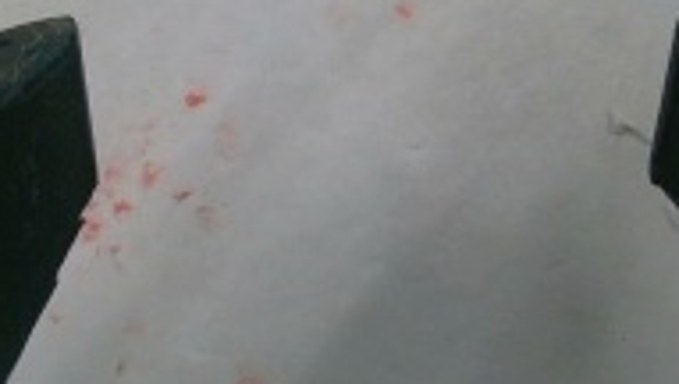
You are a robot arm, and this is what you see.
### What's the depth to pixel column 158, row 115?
Roughly 0.159 m.

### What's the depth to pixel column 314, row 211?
Roughly 0.140 m.

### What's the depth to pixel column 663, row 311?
Roughly 0.117 m.

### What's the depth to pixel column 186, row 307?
Roughly 0.140 m.

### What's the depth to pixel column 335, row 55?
Roughly 0.151 m.

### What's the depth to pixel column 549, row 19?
Roughly 0.140 m.

